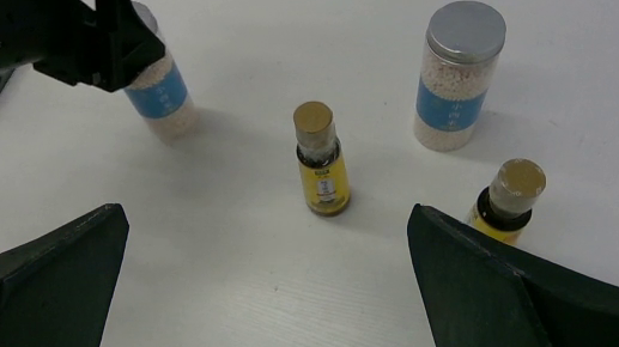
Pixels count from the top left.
Compute the lateral displacement of the silver-lidded jar seen at (466, 30) from the center of the fingertips.
A. 15.4 centimetres right
B. 15.4 centimetres left
A
Are my finger tips less than 10 centimetres off from the tiny yellow bottle seen at (320, 152)?
A. No
B. Yes
A
How far should I advance the hand so its fingertips are level with the silver-lidded jar seen at (466, 30)?
A. 22.4 centimetres
B. 13.6 centimetres
A
